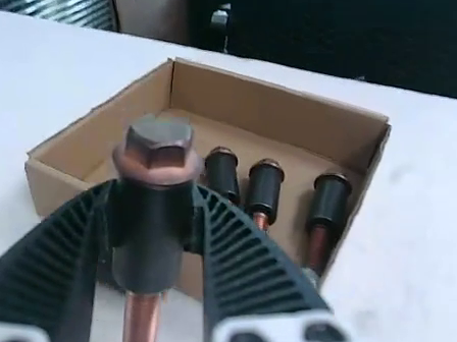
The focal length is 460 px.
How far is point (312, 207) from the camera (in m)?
0.27
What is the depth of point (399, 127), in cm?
37.2
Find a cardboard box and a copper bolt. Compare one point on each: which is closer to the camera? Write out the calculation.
Cardboard box: pixel (314, 134), depth ≈ 32.2 cm
Copper bolt: pixel (140, 314), depth ≈ 13.3 cm
Depths: 13.3 < 32.2
Closer: copper bolt
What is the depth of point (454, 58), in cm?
61.6
